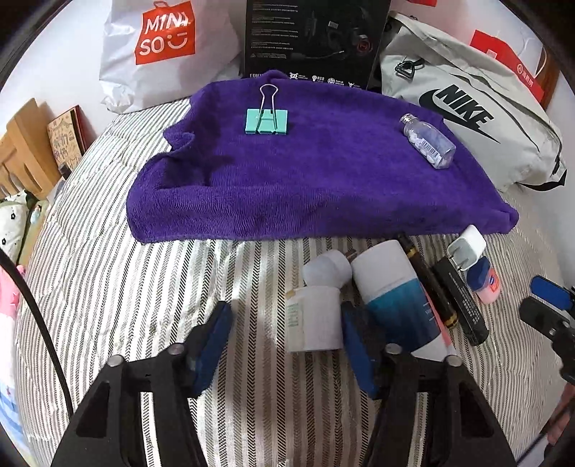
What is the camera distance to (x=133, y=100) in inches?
8.66

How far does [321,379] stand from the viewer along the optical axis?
10.6cm

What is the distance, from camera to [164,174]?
12.2cm

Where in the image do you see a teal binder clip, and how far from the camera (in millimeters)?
[267,121], 192 millimeters

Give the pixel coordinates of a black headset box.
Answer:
[316,40]

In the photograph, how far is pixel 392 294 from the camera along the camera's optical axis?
102 millimetres

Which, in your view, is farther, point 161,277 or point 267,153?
point 267,153

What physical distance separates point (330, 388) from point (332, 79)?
0.41 m

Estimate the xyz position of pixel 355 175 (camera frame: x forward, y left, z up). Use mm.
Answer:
(179, -62, 64)

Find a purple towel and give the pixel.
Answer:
[316, 187]

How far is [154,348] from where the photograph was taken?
0.11 metres

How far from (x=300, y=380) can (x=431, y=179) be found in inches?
9.04

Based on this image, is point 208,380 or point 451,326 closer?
point 208,380

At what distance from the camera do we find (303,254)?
5.65 inches

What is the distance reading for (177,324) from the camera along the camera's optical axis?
0.12 m

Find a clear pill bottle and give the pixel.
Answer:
(428, 144)

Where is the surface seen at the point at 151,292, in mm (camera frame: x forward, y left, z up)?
(123, 87, -28)

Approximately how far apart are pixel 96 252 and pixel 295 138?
21.0cm

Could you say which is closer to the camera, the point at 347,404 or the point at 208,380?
the point at 208,380

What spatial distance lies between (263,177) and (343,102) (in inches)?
7.03

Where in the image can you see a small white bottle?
(316,316)

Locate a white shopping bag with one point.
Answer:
(162, 54)

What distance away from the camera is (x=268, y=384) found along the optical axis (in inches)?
4.05
